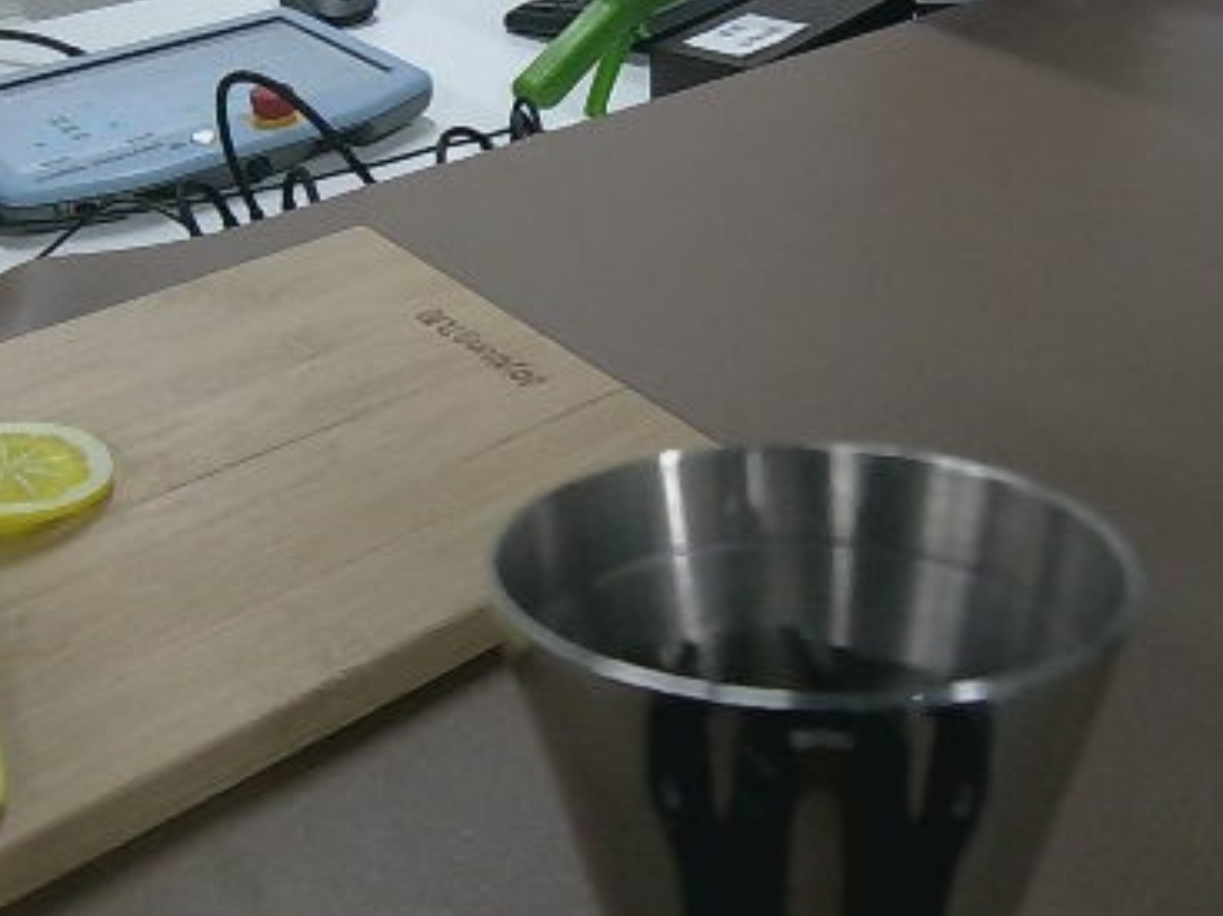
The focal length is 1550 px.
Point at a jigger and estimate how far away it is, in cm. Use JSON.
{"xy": [811, 667], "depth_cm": 13.4}
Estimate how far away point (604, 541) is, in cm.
12.9
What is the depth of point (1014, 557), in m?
0.127
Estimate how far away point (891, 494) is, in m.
0.133
